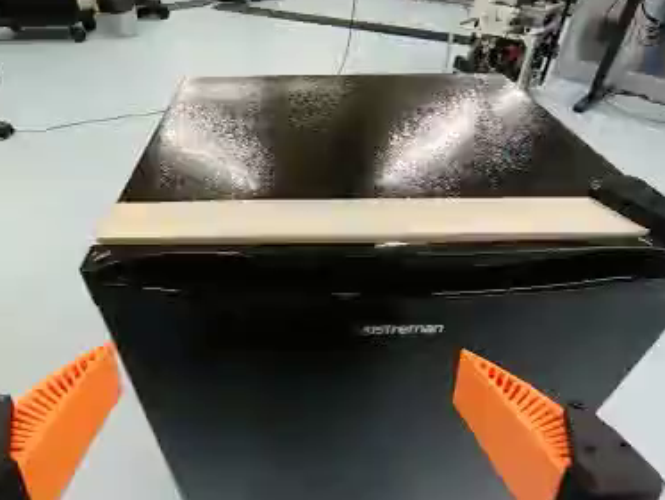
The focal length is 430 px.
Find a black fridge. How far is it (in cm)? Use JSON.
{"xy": [293, 363], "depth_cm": 37.6}
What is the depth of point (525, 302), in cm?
33.5
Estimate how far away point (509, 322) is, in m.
0.348
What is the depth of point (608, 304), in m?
0.342
